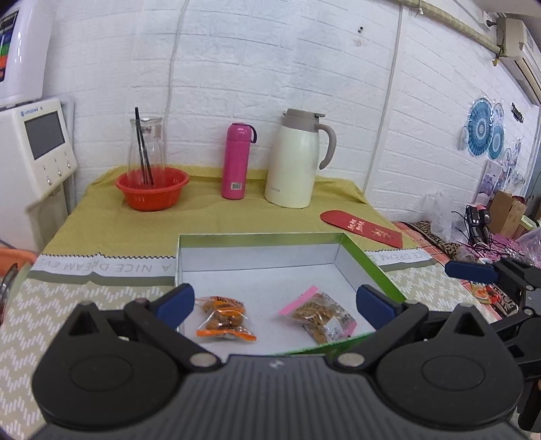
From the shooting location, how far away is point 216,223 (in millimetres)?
538

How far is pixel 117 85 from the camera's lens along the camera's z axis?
0.493 m

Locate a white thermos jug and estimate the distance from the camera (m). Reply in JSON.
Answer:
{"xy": [294, 159], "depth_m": 0.634}

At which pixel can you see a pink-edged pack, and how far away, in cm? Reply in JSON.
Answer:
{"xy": [321, 316], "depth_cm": 29.9}

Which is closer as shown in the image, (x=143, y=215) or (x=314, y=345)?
(x=314, y=345)

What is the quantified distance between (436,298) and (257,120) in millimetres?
627

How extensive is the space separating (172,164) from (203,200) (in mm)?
153

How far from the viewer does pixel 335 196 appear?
81.5cm

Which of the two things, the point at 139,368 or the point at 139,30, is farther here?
the point at 139,30

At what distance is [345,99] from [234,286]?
0.649m

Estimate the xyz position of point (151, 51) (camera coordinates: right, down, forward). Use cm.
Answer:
(-33.4, -45.4, 48.0)

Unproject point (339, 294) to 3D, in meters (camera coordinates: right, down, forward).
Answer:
(0.099, 0.114, 0.393)

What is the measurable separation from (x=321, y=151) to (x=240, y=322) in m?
0.620

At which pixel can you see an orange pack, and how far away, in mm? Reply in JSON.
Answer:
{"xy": [225, 318], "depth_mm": 268}

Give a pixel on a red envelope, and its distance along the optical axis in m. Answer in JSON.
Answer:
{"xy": [362, 227], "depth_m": 0.641}

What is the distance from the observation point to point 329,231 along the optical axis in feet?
1.981

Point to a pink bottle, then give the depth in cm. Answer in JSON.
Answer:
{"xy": [237, 161], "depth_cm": 63.1}

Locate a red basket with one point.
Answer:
(152, 188)

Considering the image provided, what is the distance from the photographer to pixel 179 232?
0.479m

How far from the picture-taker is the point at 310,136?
0.617m

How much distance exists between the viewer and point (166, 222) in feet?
1.648

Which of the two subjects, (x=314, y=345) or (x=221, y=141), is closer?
(x=314, y=345)

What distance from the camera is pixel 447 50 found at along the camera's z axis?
669 millimetres
